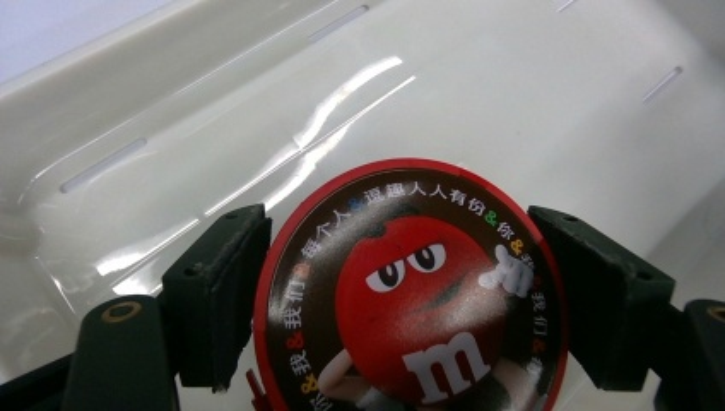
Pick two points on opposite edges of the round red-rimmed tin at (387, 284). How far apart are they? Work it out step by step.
Physical size ≈ 5.8 cm
Opposite edges: (260, 284), (561, 284)
Apparent size = 561 − 260 = 301 px
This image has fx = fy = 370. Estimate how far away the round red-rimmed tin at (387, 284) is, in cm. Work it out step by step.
Distance from the camera = focal length × physical size / apparent size = 370 × 5.8 / 301 = 7.1 cm
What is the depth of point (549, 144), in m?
0.174
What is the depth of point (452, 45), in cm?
17.9
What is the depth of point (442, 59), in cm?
17.6
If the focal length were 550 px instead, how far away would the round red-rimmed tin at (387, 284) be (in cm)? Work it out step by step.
Distance from the camera = focal length × physical size / apparent size = 550 × 5.8 / 301 = 10.6 cm
